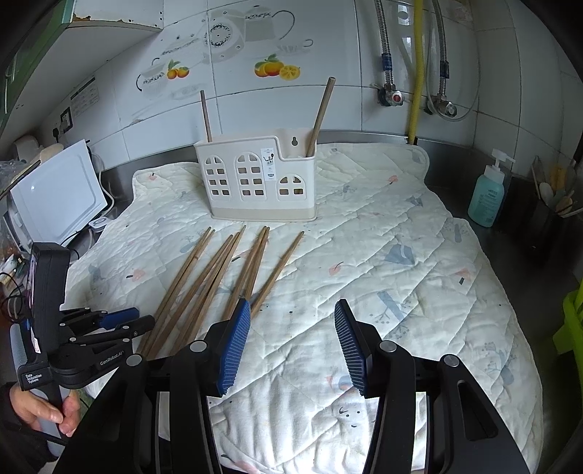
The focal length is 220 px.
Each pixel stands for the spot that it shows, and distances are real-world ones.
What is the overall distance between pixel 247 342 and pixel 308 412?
0.092 meters

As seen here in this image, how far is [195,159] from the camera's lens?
49.3 centimetres

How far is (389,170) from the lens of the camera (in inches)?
18.28

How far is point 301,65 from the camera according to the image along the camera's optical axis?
0.364 metres

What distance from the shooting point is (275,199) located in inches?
13.73

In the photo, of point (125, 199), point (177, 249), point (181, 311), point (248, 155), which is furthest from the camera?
point (125, 199)

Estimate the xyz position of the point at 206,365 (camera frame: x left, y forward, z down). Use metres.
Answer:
(0.030, 0.069, 0.042)

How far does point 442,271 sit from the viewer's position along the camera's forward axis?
0.248 meters

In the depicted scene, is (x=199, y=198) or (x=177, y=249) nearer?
(x=177, y=249)

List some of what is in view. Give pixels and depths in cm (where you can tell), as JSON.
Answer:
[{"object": "steel table", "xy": [510, 263]}, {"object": "utensil holder", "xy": [255, 179], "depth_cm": 33.0}, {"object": "soft quilted mat", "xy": [383, 277], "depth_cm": 25.4}]

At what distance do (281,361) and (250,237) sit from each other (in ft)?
0.659

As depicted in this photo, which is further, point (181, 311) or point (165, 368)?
point (181, 311)

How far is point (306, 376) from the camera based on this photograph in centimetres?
17.3

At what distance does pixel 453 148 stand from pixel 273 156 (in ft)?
1.492

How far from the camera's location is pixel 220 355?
0.074 m

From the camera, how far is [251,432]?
13.4 centimetres

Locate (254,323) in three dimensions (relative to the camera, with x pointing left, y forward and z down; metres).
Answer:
(0.037, 0.223, 0.078)

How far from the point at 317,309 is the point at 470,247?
273mm
